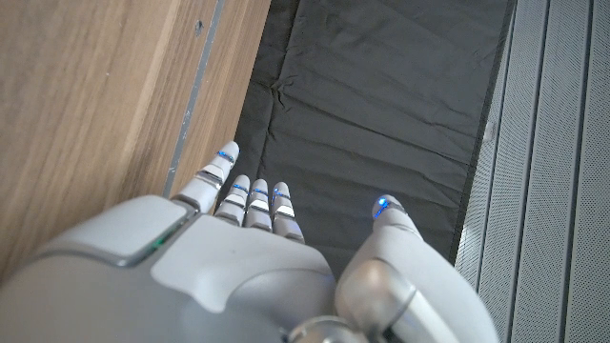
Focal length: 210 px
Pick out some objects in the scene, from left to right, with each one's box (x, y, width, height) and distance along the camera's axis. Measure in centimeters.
- wooden panel: [173, 0, 98, 193]; 34.6 cm
- black fabric sheet: [230, 0, 278, 275]; 69.0 cm
- gray perforated metal panel: [455, 21, 58, 268]; 146.2 cm
- gray perforated metal panel: [478, 0, 69, 341]; 128.3 cm

